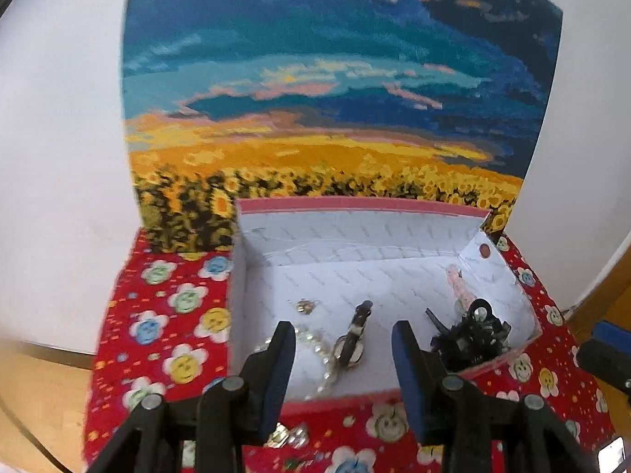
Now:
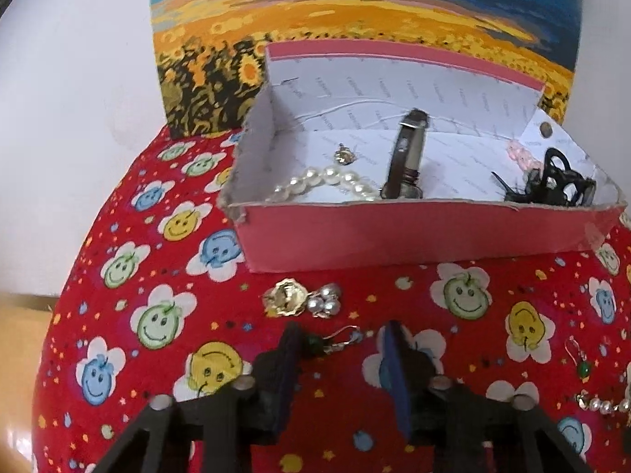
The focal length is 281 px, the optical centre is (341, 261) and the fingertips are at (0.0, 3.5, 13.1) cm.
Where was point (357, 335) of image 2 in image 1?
[319, 456]
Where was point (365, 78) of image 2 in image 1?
[324, 226]
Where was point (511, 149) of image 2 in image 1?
[449, 273]
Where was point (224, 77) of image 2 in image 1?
[198, 207]
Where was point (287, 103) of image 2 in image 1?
[256, 245]
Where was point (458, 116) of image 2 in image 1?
[405, 244]
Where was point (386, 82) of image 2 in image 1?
[342, 227]
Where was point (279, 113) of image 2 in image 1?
[250, 252]
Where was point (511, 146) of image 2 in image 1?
[450, 270]
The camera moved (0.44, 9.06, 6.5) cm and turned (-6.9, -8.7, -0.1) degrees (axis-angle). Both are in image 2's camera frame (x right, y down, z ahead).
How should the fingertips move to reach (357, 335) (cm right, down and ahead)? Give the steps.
Same point in image 1: (319, 456)
Lens distortion: too large to triangulate
Estimated depth ≈ 12.5 cm
Right of the camera = (x - centre x) · depth / focal length = (357 - 341) · 12.5 / 281 = 0.7 cm
Down from the camera = (y - centre y) · depth / focal length = (335 - 261) · 12.5 / 281 = 3.3 cm
Offset = (right, down, depth) - fingertips = (0.7, 3.3, 12.5) - (0.0, 3.5, 13.1) = (0.7, -0.2, -0.6) cm
If I closed now, would that point be between the fingertips? yes
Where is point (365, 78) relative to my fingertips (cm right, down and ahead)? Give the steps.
Same point in image 1: (324, 226)
Lens distortion: too large to triangulate
Estimated depth ≈ 20.6 cm
Right of the camera ≈ 2.1 cm
Down from the camera ≈ -15.9 cm
Offset = (right, down, depth) - fingertips = (2.1, -15.9, 20.6) - (0.0, 3.5, 13.1) = (2.1, -19.4, 7.5) cm
If I closed now, would that point be between the fingertips? no
